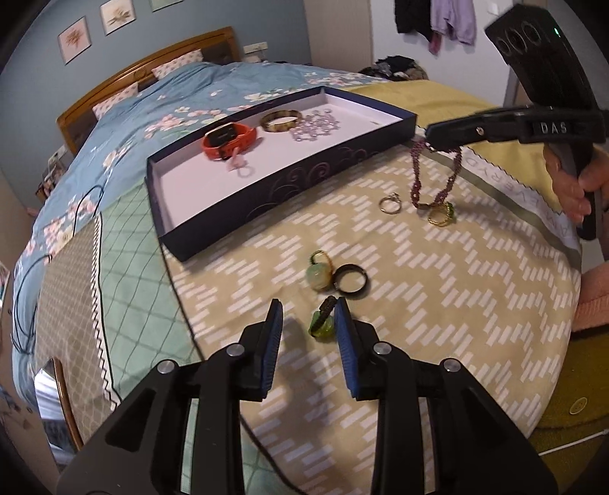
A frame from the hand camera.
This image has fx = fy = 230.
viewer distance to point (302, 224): 18 cm
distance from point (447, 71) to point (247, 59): 183 cm
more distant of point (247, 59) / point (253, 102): point (247, 59)
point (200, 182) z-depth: 23 cm
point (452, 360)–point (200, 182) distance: 26 cm
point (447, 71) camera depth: 109 cm
